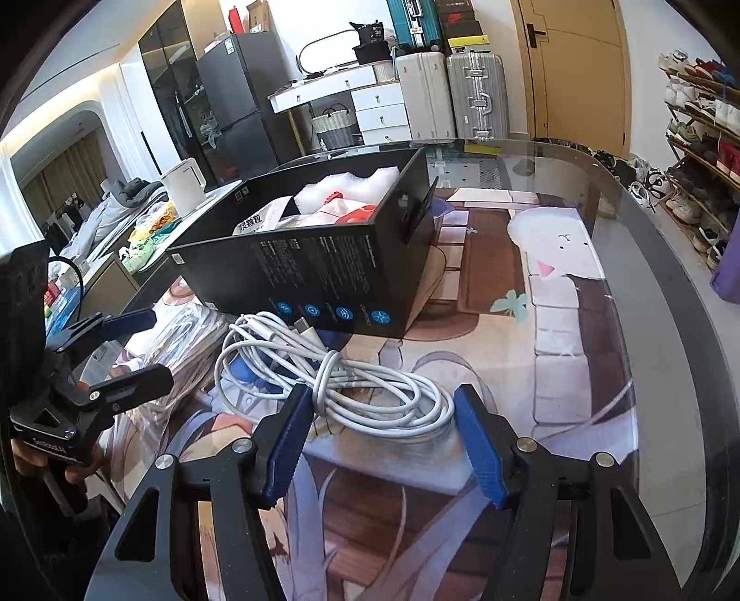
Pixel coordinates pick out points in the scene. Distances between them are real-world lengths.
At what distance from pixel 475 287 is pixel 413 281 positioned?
43 millimetres

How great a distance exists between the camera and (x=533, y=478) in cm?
5.9

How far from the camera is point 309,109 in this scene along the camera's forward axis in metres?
1.870

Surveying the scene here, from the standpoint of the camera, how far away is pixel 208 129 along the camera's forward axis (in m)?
1.843

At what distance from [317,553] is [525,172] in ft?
1.442

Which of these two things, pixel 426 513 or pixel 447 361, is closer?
pixel 426 513

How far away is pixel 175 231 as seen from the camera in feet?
2.657

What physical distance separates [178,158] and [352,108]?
6.758ft

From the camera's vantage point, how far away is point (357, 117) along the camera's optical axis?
1.588 metres

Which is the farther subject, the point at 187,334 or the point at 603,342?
the point at 187,334

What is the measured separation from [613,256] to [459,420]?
7.79 inches

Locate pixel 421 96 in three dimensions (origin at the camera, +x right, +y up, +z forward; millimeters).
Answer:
(234, 1402, 1362)

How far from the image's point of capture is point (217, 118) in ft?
5.574

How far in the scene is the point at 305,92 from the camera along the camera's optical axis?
148.1 cm

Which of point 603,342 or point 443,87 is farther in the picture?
point 443,87

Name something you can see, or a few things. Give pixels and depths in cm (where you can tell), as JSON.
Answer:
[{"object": "table", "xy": [578, 324], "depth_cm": 14.3}, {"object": "loose white charging cable", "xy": [333, 375]}]

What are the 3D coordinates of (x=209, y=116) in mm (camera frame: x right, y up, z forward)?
(-1629, 1901, 1748)

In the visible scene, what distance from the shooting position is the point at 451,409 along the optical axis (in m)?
0.121
